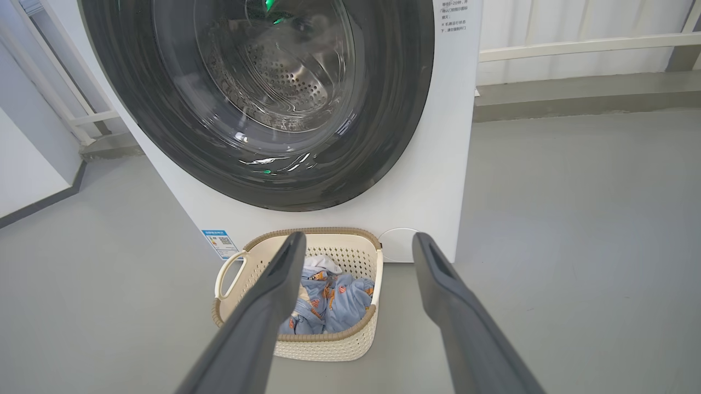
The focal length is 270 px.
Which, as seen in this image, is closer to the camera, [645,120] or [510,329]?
[510,329]

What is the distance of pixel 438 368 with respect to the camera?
1.401 feet

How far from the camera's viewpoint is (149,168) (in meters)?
1.29

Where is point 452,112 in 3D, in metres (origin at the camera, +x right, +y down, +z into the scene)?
(0.136, -0.111, 0.366)

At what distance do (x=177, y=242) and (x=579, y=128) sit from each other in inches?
53.65

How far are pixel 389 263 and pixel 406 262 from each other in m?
0.05

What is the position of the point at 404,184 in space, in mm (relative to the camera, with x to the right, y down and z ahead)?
(88, -18, 450)

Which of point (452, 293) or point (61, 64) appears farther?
point (61, 64)

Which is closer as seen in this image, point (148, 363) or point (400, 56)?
point (400, 56)

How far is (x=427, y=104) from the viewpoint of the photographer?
1.194 ft

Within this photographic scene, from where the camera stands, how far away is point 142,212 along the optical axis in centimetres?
96.9

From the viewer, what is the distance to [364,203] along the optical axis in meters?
0.49

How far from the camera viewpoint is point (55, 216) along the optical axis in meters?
1.08

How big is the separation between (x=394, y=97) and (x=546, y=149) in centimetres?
78.8

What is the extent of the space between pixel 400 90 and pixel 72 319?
0.89m

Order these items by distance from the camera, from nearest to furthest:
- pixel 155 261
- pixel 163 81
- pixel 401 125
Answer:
pixel 401 125, pixel 163 81, pixel 155 261

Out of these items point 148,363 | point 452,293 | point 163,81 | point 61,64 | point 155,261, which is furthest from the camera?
point 61,64

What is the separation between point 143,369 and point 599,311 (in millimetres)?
831

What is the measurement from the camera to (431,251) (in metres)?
0.09

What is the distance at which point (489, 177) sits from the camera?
79.6 cm

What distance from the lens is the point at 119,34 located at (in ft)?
1.17

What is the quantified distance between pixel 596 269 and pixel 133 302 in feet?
3.30

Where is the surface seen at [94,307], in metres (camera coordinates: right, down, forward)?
(-0.632, 0.276, 0.645)
